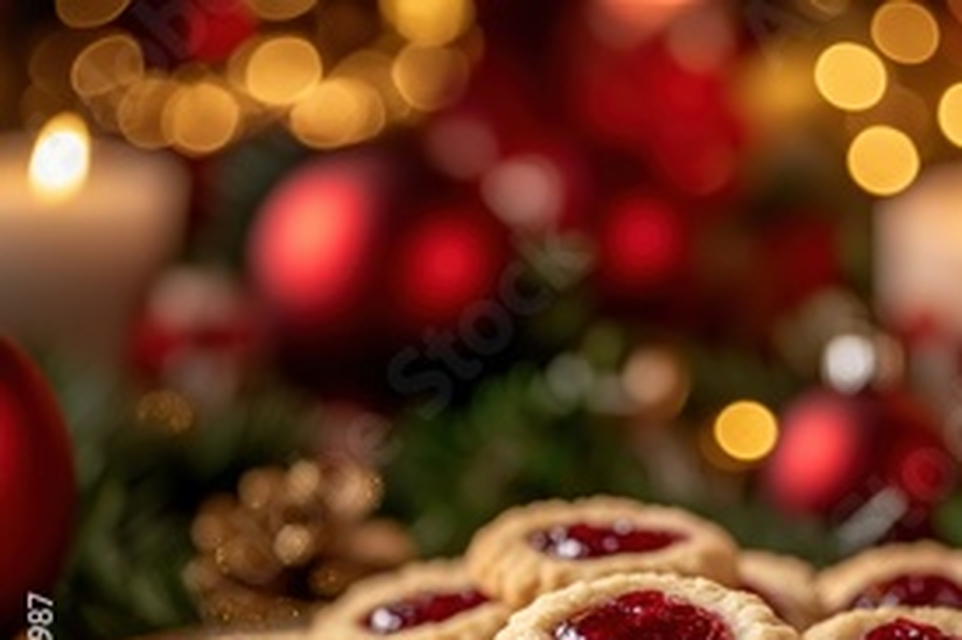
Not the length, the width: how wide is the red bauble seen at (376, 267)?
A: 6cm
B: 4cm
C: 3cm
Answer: A
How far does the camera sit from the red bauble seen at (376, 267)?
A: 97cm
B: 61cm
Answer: A
